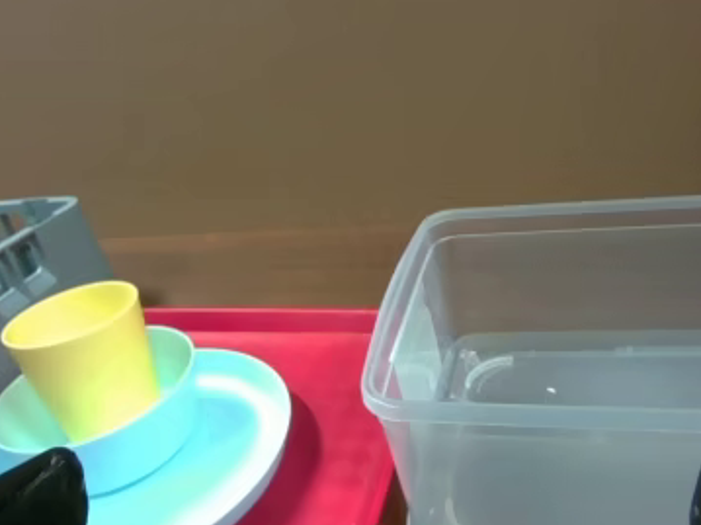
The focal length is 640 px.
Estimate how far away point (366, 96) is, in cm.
58.8
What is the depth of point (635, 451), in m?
0.231
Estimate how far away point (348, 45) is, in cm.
57.0
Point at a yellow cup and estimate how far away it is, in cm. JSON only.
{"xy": [75, 338], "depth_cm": 33.2}
